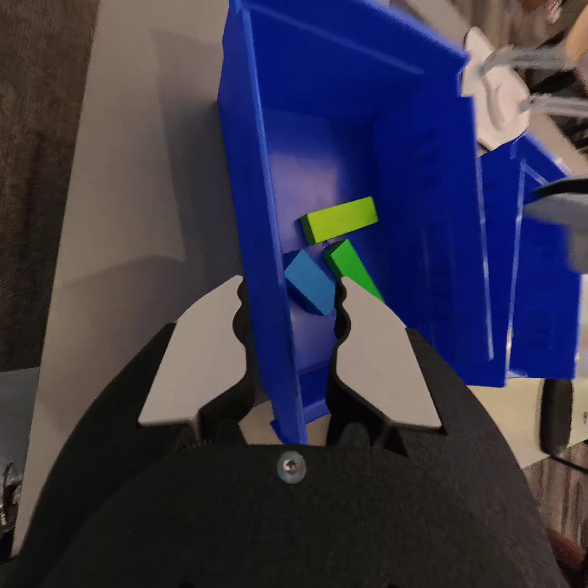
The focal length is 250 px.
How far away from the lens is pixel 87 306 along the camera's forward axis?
0.568 feet

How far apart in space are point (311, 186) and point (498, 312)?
245 millimetres

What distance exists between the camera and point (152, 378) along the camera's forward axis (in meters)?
0.071

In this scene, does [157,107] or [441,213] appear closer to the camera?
[157,107]

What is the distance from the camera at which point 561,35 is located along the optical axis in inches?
62.91

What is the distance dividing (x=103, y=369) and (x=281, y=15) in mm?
266

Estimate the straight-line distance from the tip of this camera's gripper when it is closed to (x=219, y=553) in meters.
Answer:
0.117

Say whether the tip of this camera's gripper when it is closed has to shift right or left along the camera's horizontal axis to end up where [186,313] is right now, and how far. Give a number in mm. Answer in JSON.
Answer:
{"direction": "left", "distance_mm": 41}

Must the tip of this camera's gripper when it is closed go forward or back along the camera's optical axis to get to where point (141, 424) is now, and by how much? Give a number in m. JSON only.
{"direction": "back", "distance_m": 0.084}

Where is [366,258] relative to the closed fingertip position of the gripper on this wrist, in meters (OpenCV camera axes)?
(0.088, -0.035, 0.151)

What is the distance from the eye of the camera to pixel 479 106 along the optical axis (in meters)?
0.406

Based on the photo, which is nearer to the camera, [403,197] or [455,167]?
[455,167]

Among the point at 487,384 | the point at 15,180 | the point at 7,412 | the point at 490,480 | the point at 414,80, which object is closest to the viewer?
the point at 490,480

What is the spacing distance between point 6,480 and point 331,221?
0.365 m

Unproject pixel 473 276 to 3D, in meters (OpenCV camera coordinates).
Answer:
(0.172, -0.017, 0.237)

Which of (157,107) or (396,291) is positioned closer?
(157,107)

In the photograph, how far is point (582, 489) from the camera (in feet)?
9.142

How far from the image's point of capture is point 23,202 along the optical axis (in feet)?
2.230

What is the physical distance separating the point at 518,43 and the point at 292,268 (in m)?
3.247

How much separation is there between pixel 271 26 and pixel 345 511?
245 mm

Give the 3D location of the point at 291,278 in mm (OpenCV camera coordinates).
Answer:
(-2, -13, 213)

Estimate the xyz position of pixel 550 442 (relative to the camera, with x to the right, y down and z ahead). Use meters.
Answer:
(0.554, 0.321, 0.533)

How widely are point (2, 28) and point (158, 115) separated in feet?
3.257

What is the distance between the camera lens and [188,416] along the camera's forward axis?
6.2 cm

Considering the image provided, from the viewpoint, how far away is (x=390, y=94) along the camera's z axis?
239mm

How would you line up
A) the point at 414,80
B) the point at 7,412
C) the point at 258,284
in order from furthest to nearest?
the point at 7,412 → the point at 414,80 → the point at 258,284

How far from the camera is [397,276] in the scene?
303 mm
